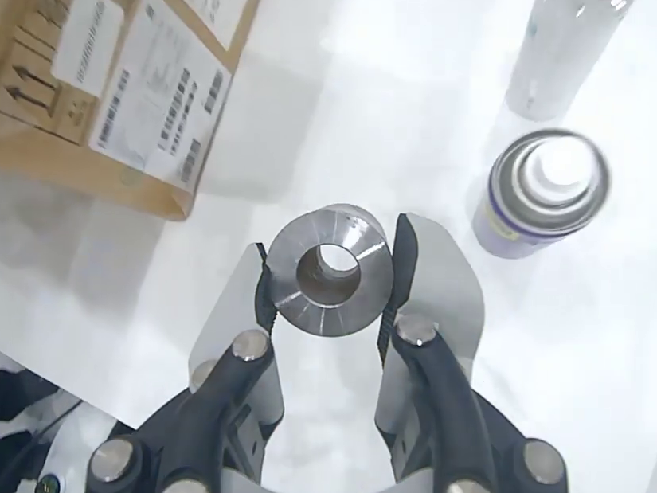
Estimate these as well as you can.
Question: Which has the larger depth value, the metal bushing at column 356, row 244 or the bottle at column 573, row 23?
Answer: bottle

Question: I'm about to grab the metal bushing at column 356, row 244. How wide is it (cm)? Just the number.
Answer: 3.6

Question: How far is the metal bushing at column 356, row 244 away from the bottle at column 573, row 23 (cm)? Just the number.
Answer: 14.0

